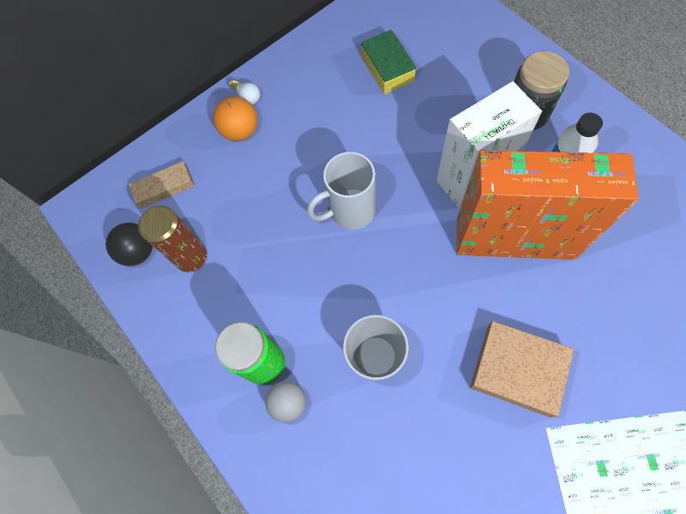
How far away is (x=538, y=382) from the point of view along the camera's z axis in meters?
0.67

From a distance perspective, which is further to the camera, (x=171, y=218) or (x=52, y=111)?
(x=52, y=111)

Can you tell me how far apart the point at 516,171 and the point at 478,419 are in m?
0.33

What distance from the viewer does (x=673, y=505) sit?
644 millimetres

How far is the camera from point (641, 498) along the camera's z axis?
0.65 meters

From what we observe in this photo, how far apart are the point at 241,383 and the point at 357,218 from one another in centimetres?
29.1

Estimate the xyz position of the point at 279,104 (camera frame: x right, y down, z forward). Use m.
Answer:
(-0.111, -0.265, 0.893)

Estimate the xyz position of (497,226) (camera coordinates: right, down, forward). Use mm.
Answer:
(201, -40, 668)

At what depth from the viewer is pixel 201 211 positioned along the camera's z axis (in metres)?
0.83

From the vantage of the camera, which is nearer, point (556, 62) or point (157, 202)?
point (556, 62)

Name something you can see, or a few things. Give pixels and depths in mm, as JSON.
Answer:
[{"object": "cup", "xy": [376, 347], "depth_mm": 733}, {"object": "ball", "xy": [127, 245], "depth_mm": 751}, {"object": "bulb", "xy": [246, 91], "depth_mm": 864}]

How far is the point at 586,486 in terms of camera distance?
657mm

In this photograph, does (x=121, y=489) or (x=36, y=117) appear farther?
(x=121, y=489)

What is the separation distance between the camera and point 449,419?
0.70 metres

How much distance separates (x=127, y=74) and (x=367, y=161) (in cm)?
44.5

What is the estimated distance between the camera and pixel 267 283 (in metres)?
0.78

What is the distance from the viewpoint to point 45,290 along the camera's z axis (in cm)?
162.5

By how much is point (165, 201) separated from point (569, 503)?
730 millimetres
